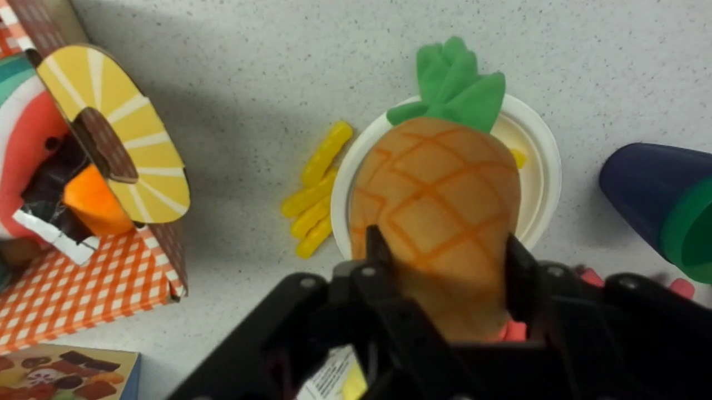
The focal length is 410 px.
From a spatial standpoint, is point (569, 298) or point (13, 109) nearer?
point (569, 298)

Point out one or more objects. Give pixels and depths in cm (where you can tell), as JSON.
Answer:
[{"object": "white plate", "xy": [548, 161], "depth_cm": 30.6}, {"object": "pineapple", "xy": [433, 183], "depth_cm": 15.2}, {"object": "yellow ring", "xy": [151, 144]}, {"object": "basket", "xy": [119, 278], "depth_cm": 23.5}]

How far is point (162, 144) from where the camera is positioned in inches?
6.54

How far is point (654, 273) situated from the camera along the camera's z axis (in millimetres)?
392

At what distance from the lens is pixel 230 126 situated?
278mm

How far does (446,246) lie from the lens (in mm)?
140

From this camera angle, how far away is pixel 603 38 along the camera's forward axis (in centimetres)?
28.0

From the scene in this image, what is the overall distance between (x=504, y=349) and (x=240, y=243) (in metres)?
0.26

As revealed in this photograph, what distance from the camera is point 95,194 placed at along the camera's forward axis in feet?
0.75

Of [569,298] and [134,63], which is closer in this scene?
[569,298]

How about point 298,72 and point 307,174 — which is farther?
point 307,174

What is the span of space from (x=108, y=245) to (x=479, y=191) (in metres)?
0.23

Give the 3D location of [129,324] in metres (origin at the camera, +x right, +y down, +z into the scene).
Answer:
(-0.193, 0.104, 0.345)

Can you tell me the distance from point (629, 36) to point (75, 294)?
1.278 ft

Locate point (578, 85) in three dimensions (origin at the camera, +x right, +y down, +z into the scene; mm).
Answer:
(159, -84, 294)

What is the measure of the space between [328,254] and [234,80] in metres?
0.15

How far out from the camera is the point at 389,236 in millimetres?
149

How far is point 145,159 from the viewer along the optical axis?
0.17 metres
